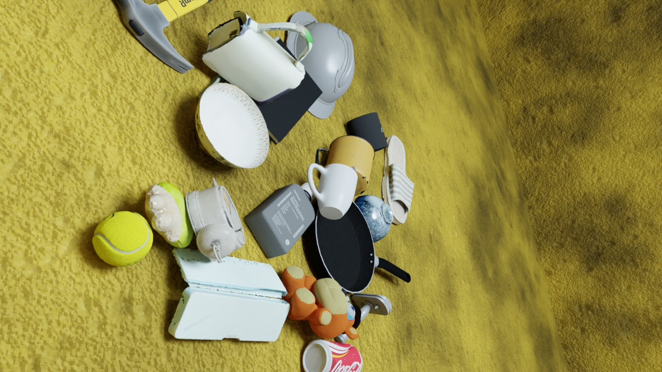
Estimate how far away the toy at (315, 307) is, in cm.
81.3
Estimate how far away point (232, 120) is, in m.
0.73
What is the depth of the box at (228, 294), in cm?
69.3
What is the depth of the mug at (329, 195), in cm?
88.7
